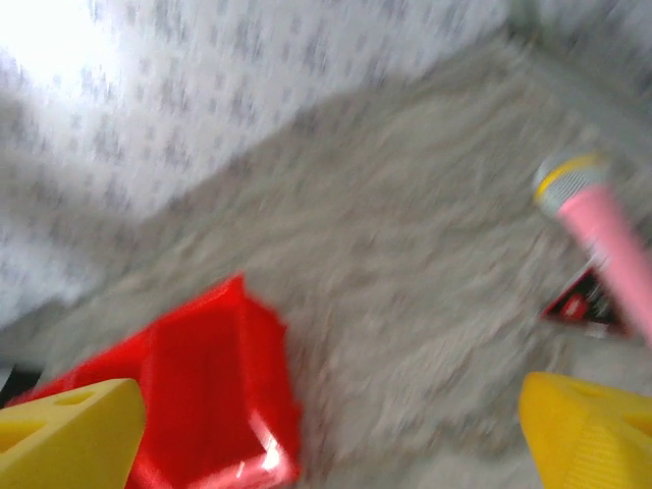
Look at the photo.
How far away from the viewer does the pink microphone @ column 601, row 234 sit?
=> around 28.8 centimetres
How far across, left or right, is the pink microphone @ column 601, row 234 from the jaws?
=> right: 20.0 centimetres
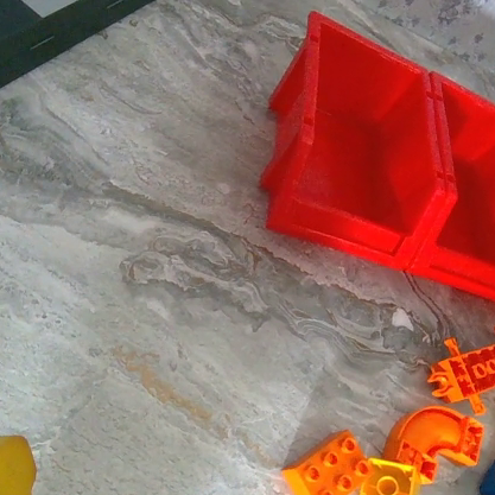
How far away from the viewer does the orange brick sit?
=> around 28.3 centimetres
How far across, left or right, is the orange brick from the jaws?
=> right: 4.0 centimetres
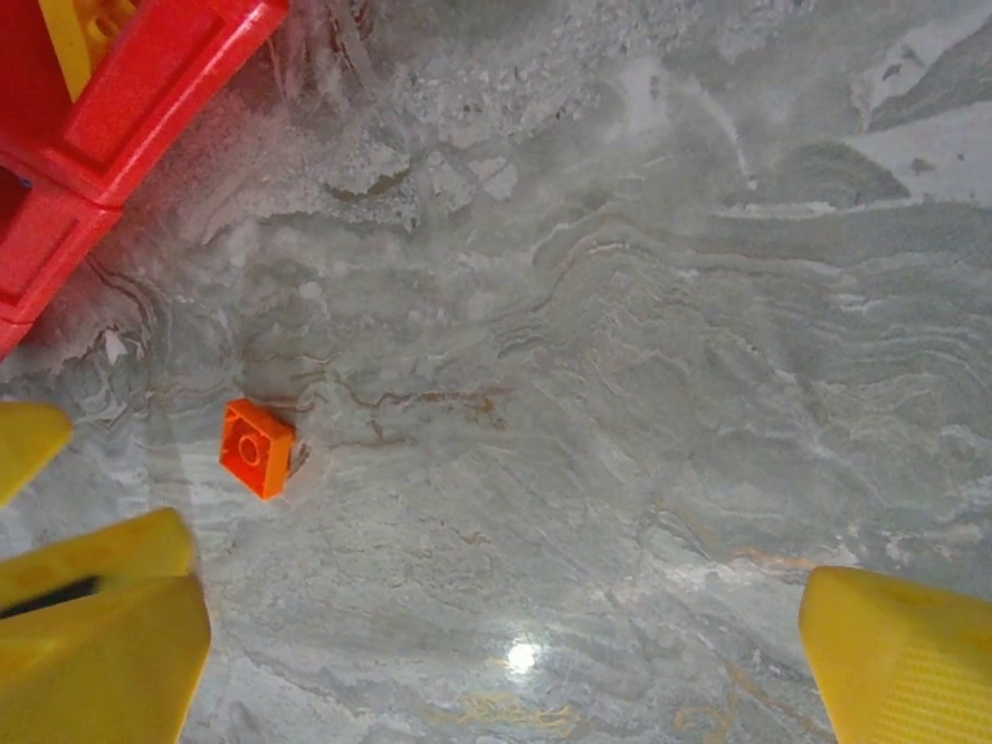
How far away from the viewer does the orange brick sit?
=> around 24.7 centimetres
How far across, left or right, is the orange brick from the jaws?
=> left: 9.9 centimetres
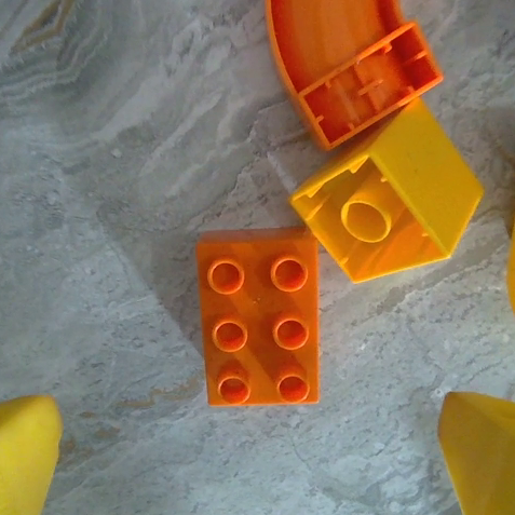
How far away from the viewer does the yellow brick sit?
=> around 10.2 centimetres
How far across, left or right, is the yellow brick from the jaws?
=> right: 3.4 centimetres
